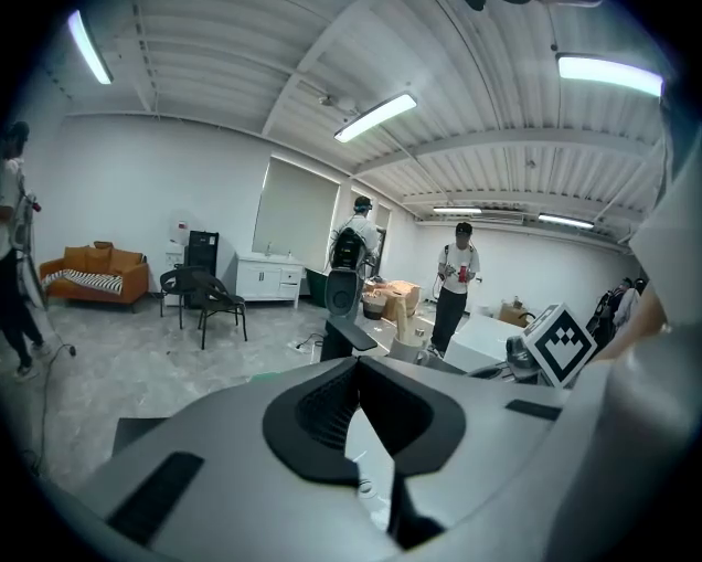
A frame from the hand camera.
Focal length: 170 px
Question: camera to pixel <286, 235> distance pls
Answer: Around 113.1 inches.

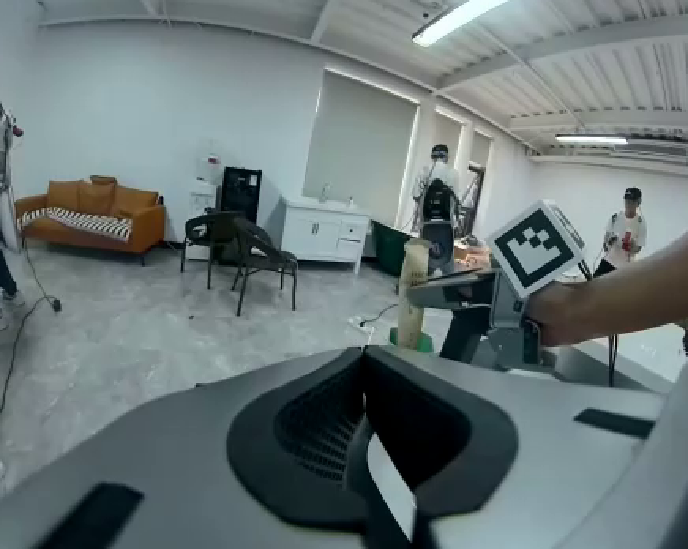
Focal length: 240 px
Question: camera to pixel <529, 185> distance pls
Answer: Around 161.4 inches.

